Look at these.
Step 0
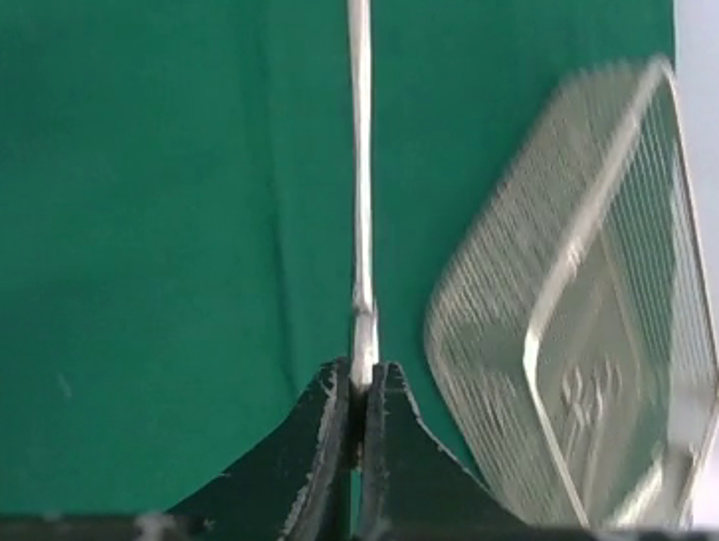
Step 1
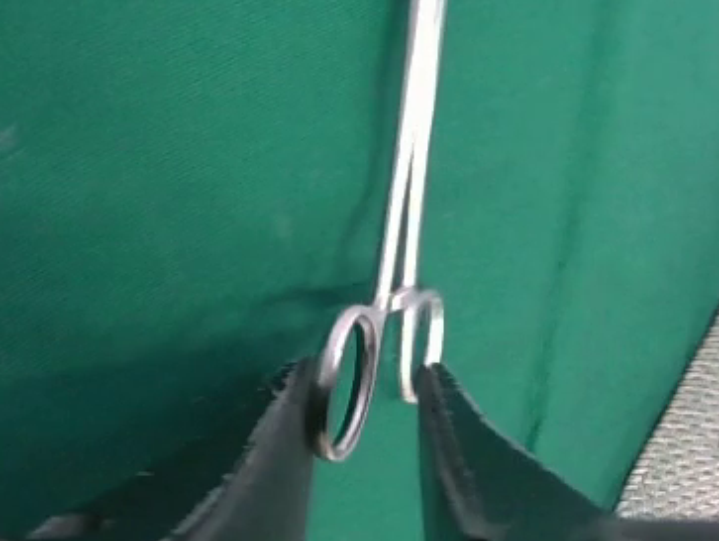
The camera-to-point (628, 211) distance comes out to 283 mm.
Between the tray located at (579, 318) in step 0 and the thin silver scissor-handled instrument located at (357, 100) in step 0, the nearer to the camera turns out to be the thin silver scissor-handled instrument.
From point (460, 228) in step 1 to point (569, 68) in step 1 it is 65 mm.
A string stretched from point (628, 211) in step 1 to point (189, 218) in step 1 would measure 200 mm.
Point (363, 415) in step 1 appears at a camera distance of 167 mm.
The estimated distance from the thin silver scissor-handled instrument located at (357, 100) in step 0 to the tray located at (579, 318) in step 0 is 298 mm.
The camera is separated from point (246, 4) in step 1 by 128 mm.
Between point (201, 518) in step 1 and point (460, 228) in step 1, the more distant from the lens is point (460, 228) in step 1.
